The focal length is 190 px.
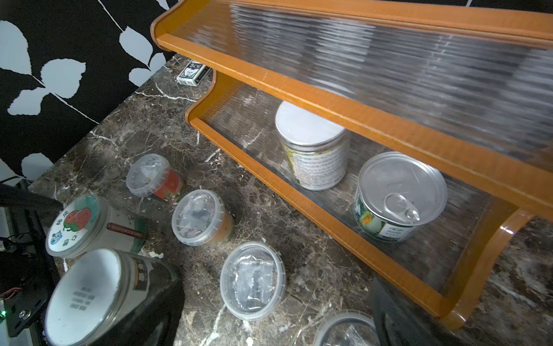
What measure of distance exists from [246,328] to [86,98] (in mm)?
698

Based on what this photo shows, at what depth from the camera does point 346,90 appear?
0.165 m

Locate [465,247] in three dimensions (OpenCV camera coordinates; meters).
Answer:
(0.214, 0.073, 0.216)

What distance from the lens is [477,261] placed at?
0.588 ft

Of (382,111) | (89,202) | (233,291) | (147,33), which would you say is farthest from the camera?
(147,33)

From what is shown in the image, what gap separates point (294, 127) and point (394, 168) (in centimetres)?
10.8

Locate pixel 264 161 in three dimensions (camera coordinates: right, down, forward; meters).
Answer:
(-0.017, -0.026, 0.341)

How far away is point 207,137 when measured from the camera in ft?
1.248

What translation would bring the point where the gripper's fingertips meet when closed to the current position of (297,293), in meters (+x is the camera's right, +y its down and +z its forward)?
(0.029, 0.082, 0.143)

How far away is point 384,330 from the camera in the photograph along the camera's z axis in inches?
3.27

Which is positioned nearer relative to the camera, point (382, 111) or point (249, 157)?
point (382, 111)

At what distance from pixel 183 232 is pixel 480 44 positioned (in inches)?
13.17

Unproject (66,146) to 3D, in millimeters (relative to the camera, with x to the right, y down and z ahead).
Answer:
(-592, -83, 553)

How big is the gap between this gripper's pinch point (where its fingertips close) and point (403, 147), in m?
0.108

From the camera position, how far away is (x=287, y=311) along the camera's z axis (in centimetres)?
23.2

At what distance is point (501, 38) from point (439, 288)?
0.709ft

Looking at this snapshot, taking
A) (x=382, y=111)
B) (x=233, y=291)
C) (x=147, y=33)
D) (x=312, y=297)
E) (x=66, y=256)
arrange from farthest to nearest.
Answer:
1. (x=147, y=33)
2. (x=66, y=256)
3. (x=312, y=297)
4. (x=233, y=291)
5. (x=382, y=111)

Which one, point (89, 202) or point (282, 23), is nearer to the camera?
point (282, 23)

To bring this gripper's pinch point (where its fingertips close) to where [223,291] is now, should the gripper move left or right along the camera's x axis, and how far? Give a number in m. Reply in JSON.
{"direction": "left", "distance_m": 0.053}

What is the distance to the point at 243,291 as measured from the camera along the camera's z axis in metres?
0.199

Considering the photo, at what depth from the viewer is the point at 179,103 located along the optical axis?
19.56 inches

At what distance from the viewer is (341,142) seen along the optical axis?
0.658 ft

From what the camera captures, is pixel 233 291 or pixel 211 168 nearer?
pixel 233 291

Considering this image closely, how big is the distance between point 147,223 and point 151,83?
17.40 inches

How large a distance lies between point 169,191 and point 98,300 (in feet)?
0.542

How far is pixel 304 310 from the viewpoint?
22.8 centimetres

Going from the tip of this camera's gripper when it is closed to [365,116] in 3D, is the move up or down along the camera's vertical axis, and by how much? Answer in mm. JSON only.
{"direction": "up", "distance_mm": 91}
